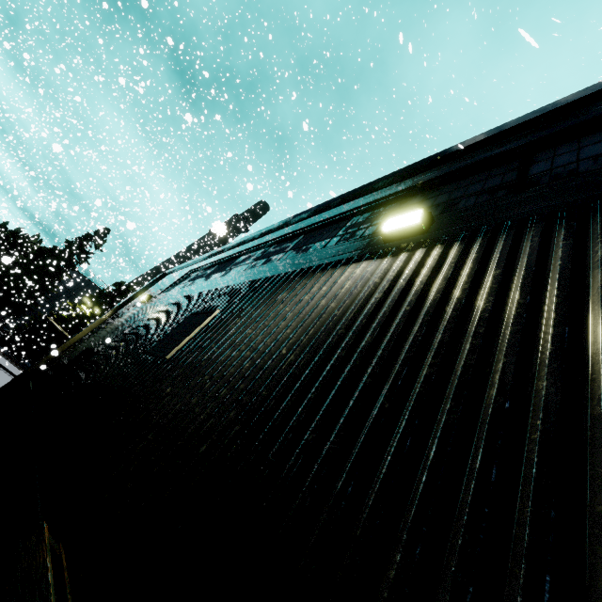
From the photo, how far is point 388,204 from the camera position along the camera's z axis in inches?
196

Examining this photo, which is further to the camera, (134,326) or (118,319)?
(118,319)

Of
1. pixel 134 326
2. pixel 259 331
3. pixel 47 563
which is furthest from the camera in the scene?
pixel 134 326

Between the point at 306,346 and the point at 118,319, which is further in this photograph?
the point at 118,319

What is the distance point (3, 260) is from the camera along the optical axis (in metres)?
6.68

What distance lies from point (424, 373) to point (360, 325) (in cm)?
73

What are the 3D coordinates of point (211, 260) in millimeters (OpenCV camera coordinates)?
(-2987, -1360, 10008)

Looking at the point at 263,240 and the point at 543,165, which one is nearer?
the point at 543,165

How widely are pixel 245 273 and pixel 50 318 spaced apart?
40.6m

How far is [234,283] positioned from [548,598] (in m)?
5.19

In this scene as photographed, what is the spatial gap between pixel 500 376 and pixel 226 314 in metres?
3.50

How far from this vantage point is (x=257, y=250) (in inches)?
307

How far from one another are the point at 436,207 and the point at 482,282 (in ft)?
7.20

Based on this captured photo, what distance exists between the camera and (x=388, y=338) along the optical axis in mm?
1973

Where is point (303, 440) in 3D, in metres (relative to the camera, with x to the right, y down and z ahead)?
(0.01, 0.77, 1.65)

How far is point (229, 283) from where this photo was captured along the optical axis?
5754mm

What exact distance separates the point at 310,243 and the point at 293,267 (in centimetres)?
137

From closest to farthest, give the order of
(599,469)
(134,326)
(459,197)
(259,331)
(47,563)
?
(599,469)
(47,563)
(259,331)
(459,197)
(134,326)

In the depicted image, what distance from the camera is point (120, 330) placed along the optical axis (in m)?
7.96

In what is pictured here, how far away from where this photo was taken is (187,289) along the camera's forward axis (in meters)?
7.73

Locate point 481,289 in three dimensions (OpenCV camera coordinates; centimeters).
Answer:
(113, -7, 189)

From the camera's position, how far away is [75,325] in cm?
4038

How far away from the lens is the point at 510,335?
4.92 ft
